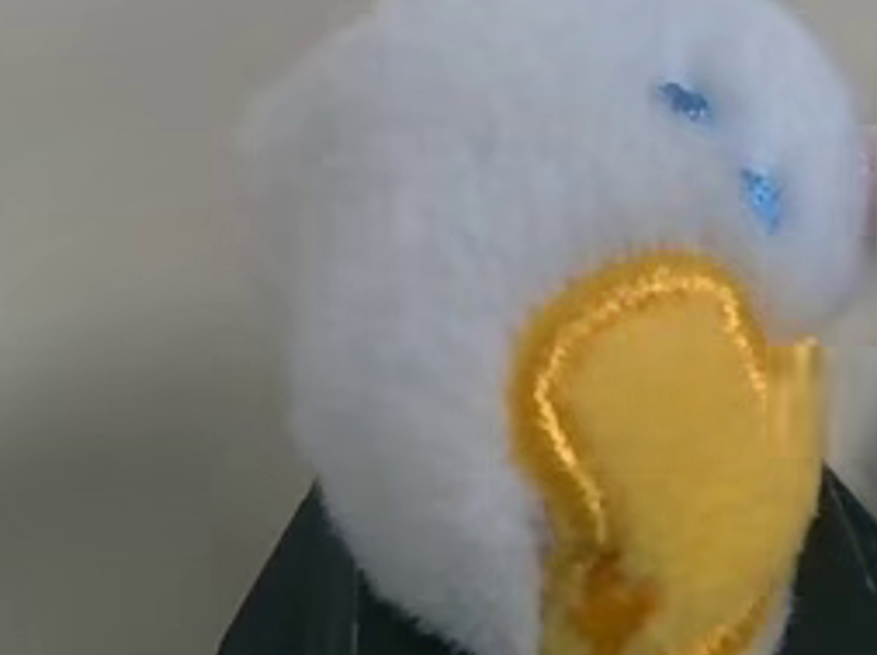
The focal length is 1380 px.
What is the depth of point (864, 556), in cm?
7.5
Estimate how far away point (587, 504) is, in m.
0.064
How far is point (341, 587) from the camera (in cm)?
6.9
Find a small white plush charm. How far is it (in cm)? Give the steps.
Location: (566, 185)
Edge pixels: (338, 526), (822, 439)
Size in pixels = √((822 − 338)² + (526 − 439)²) = 492 px
Real size ≈ 2.4 cm
Distance from the camera = focal length × real size / size in pixels = 1380 × 2.4 / 492 = 6.7 cm
